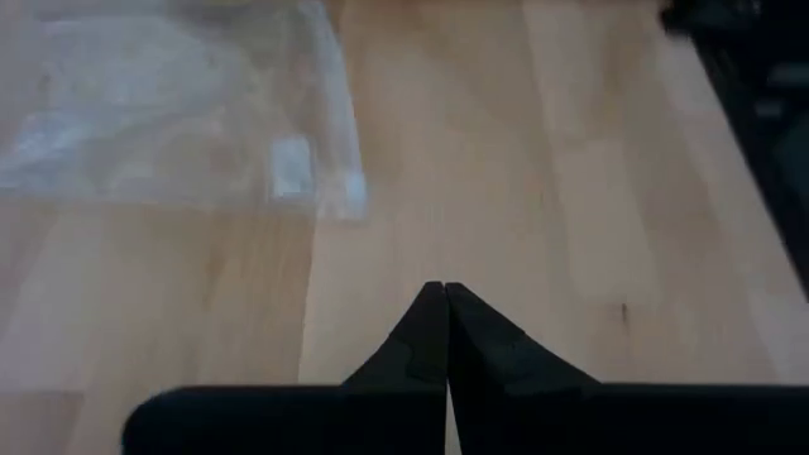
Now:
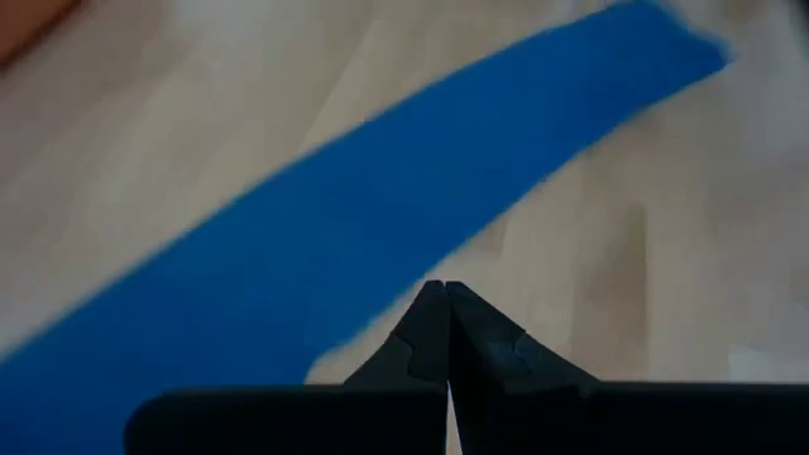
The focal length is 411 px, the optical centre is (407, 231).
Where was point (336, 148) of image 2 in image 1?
out of view
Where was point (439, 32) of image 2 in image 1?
[107, 362]
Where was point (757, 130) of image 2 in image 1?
[726, 363]
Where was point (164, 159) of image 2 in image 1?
out of view
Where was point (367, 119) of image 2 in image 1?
out of view
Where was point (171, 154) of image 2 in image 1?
out of view
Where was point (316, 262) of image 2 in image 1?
out of view
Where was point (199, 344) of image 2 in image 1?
out of view
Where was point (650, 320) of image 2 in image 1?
out of view
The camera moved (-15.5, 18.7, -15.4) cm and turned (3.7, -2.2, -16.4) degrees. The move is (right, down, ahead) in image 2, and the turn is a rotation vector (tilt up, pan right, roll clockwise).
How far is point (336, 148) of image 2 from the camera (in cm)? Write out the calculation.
Match in image 1: out of view, so can't triangulate
Depth by eye ≈ 25.4 cm
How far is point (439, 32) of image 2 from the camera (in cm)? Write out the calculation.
Match in image 1: (107, 362)
Lens distortion: small
With the camera's turn undone = (107, 362) rotated by (-3.7, 2.2, 16.4) degrees = (98, 300)
Disparity in x = 98 - 439 = -341 px
Pixels from centre = 98 - 407 = -309 px
Depth = (focal length * move right - pixels from centre * move ahead) / disparity = (411 * (-15.5) - (-309) * (-15.4)) / (-341) = (-6370.5 - 4758.6) / (-341) = -11129.1 / (-341) = 32.6 cm
